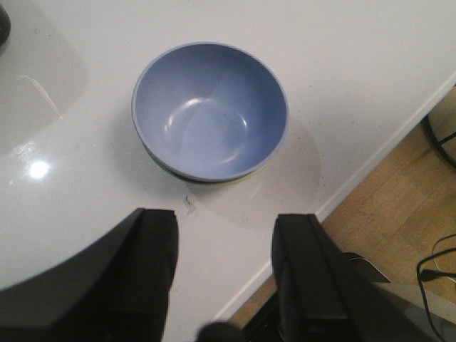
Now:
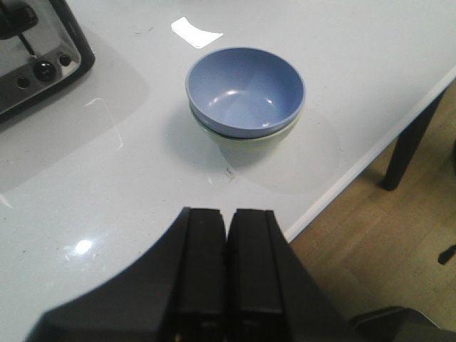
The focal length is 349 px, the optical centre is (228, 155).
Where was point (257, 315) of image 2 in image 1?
on the gripper
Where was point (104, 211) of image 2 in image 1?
[34, 254]
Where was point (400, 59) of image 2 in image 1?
[399, 51]
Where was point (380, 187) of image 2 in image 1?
hidden
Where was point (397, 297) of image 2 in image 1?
[349, 244]
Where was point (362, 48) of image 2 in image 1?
[356, 31]
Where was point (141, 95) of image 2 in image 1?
[77, 85]
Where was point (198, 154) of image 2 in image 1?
[152, 176]
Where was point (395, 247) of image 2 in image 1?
[352, 197]
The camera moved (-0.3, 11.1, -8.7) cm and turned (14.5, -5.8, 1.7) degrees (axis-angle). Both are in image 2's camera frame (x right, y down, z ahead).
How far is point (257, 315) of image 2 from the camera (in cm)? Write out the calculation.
In image 1: it moves with the camera, so can't triangulate
Depth by eye: about 7.1 cm
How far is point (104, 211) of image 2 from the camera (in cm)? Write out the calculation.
In image 1: (34, 254)
Lens distortion: small
Corrected for the turn = (34, 254) rotated by (-14.5, 5.8, -1.7) degrees = (64, 357)
Disparity in y = 357 - 211 = 146 px
Pixels from centre = 357 - 155 = 202 px
Depth = (focal length * move down - pixels from centre * move ahead) / disparity = (349 * 11.1 - 202 * (-8.7)) / 146 = (3873.9 - (-1757.4)) / 146 = 5631.3 / 146 = 38.6 cm
